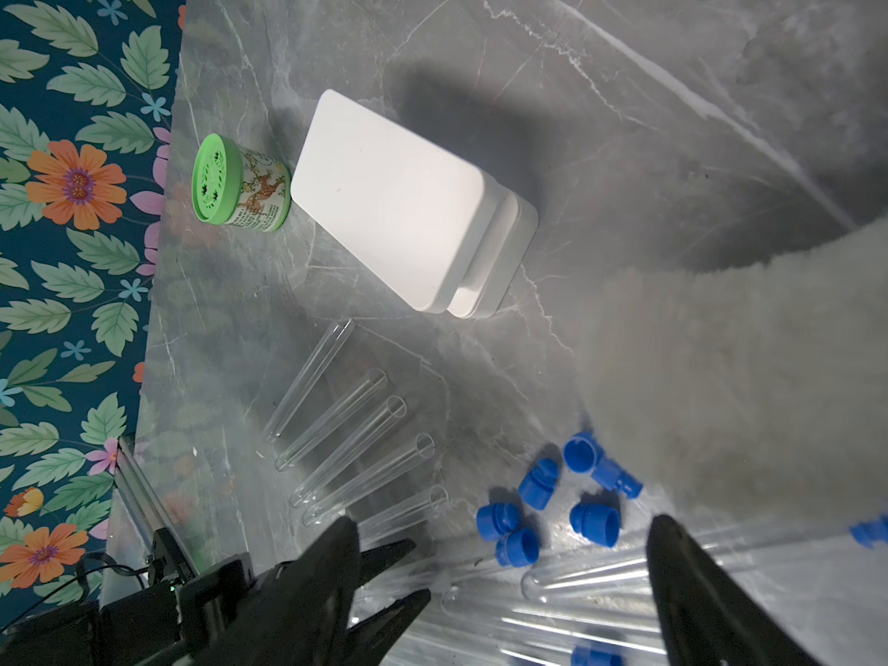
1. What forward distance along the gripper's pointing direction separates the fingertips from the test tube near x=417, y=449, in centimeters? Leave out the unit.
12.0
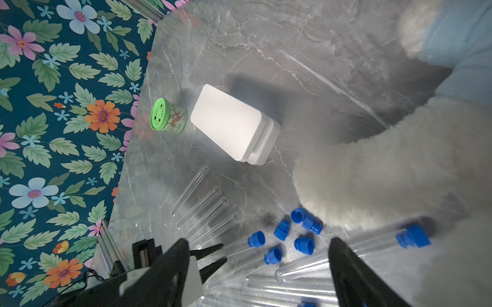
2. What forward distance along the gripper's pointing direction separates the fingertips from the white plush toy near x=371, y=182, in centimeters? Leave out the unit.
3.3
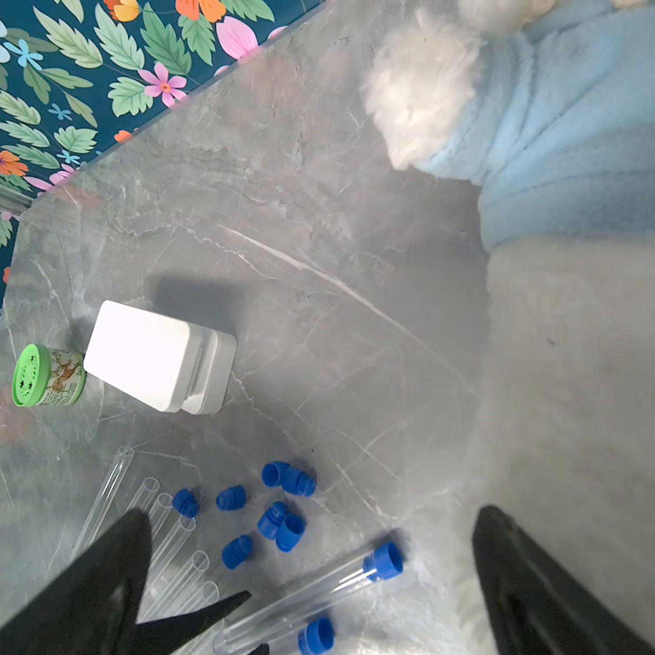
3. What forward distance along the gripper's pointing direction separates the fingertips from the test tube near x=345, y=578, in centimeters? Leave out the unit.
7.5
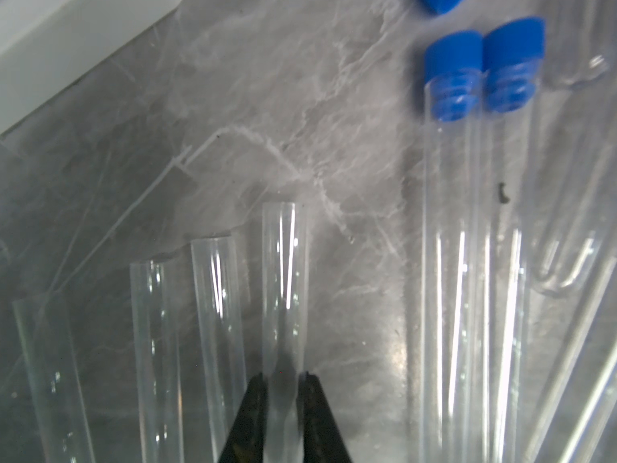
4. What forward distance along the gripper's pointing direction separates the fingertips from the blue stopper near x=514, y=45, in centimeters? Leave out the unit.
2.9
